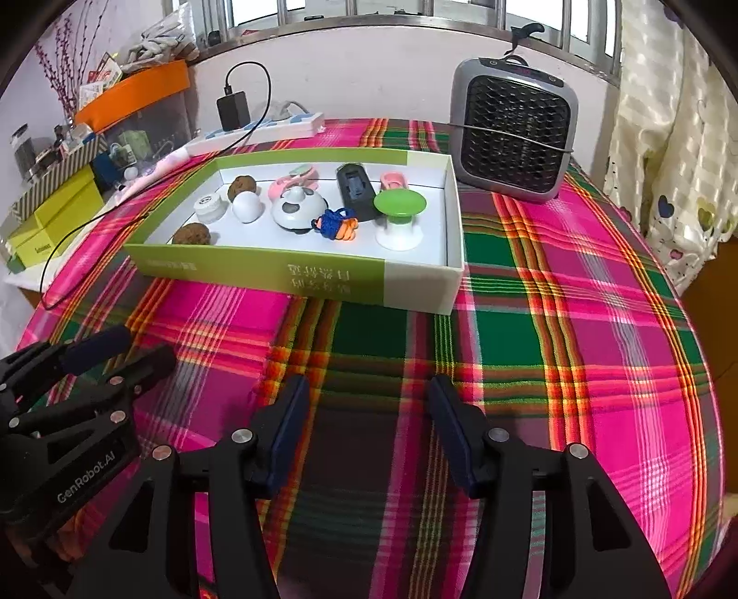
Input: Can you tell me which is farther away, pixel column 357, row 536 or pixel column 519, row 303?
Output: Pixel column 519, row 303.
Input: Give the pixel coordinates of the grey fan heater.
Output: column 514, row 129
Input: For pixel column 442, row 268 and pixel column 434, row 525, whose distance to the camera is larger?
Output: Pixel column 442, row 268.
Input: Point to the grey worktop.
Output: I'd need a view that shows the grey worktop, and this one doesn't.
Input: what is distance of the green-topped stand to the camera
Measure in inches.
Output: 6.5 inches.
